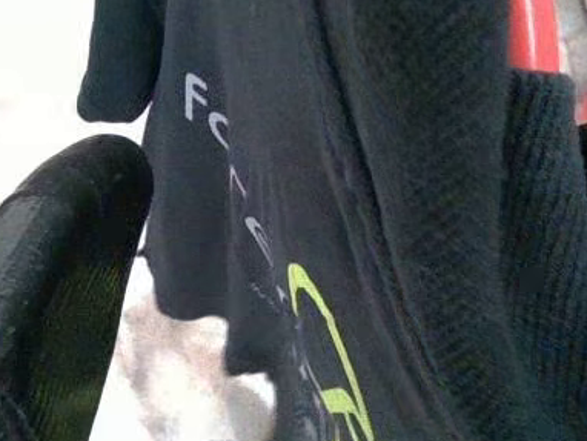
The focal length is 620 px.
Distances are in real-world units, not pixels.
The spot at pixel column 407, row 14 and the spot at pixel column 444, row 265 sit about 27 millimeters from each other.
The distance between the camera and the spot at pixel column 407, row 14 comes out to 62 millimeters.
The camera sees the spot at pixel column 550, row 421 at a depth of 75 millimeters.
